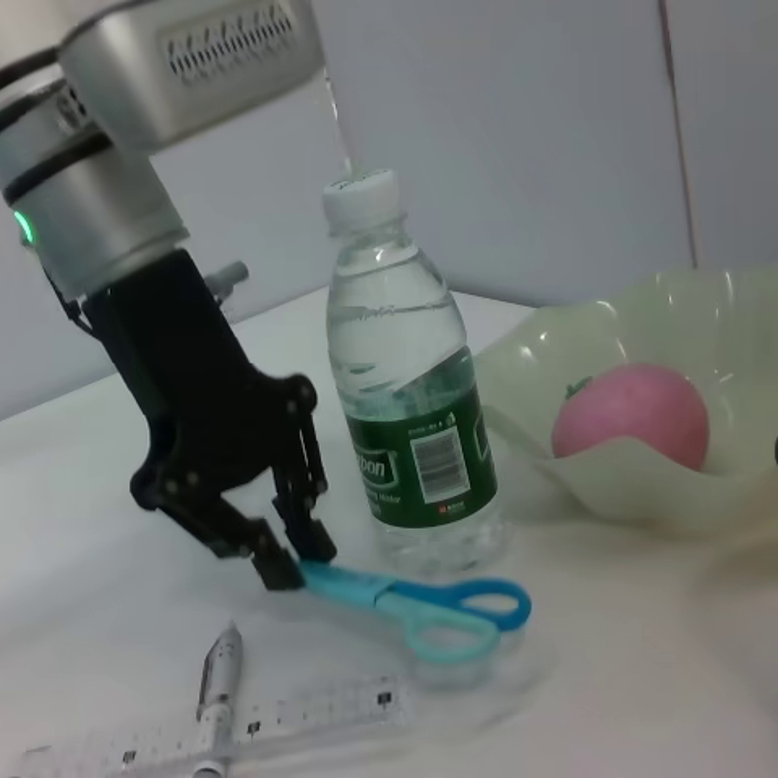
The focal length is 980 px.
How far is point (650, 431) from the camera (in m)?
0.418
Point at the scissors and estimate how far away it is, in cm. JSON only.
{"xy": [427, 608], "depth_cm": 38.9}
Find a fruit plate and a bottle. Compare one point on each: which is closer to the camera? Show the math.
Fruit plate: pixel (697, 323), depth ~ 52.8 cm
Bottle: pixel (397, 341), depth ~ 39.5 cm
Comparison: 39.5 < 52.8
Answer: bottle
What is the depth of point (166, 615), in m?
0.480
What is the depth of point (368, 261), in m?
0.395
